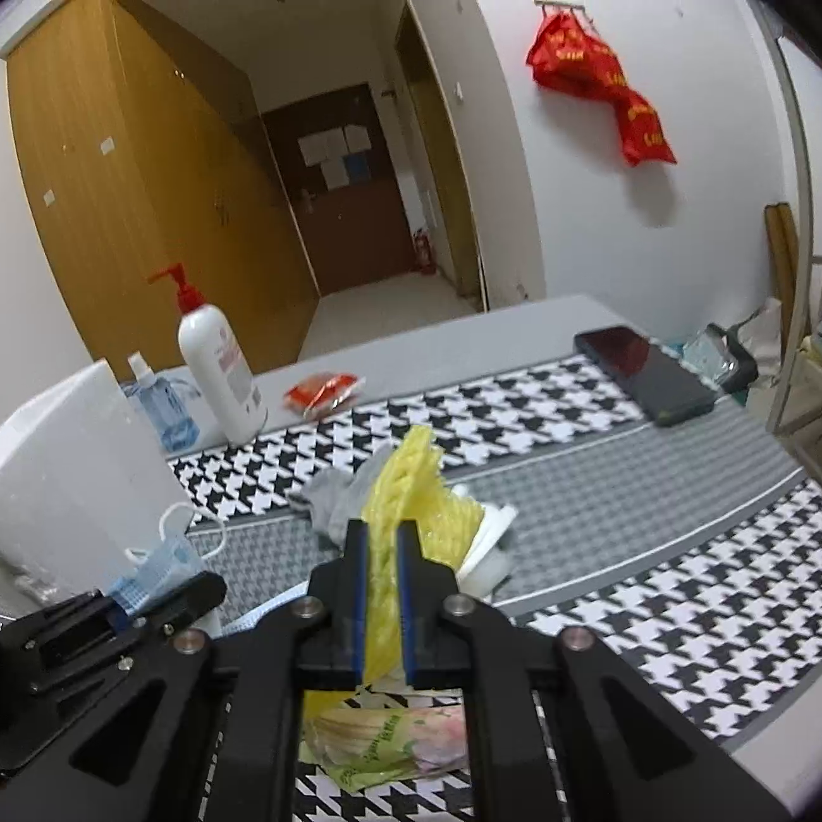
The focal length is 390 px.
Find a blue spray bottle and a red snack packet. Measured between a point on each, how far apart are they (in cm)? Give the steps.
Blue spray bottle: pixel (159, 405), depth ≈ 40.3 cm
Red snack packet: pixel (323, 392), depth ≈ 38.7 cm
Offset across the image ≈ 20.3 cm
Depth offset = 40.3 − 38.7 = 1.6 cm
Straight-line distance = √(offset across the image² + depth offset²) = √(20.3² + 1.6²) = 20.4 cm
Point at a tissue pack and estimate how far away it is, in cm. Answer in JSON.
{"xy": [380, 737], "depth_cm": 11.6}
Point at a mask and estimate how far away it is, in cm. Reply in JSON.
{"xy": [155, 570], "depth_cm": 14.8}
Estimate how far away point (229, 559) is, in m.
0.268
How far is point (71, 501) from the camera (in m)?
0.191
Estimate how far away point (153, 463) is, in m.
0.280
